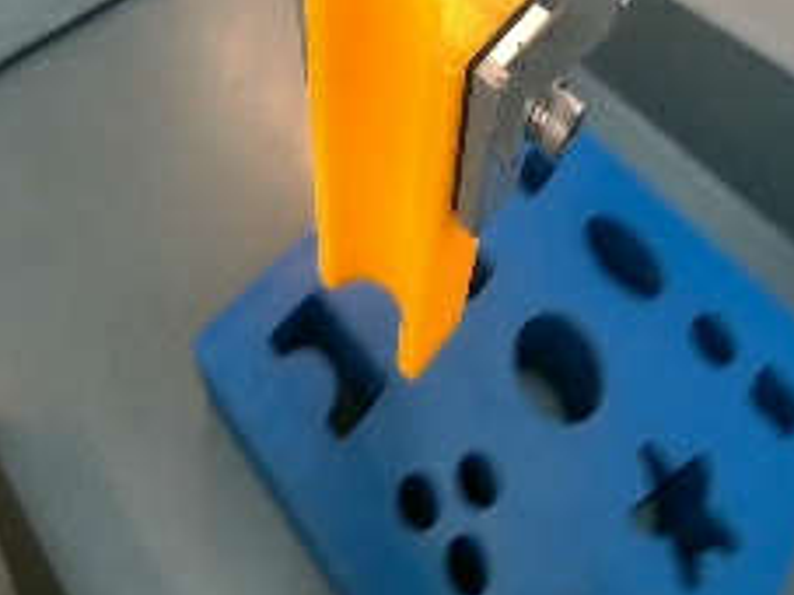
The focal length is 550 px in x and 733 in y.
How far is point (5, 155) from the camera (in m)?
0.342
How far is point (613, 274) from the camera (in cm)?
31.5
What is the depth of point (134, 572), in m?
0.247
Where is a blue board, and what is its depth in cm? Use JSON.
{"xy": [613, 463], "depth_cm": 23.6}
